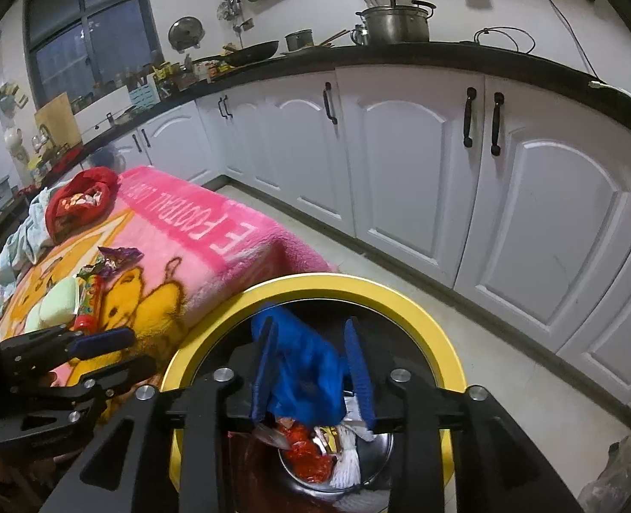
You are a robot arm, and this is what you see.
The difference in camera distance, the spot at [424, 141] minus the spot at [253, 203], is -925 mm.
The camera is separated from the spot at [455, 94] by 387 mm.
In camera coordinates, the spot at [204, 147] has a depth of 1505 mm.
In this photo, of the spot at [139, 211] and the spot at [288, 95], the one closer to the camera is the spot at [139, 211].
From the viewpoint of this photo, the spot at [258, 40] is 1331 mm away.
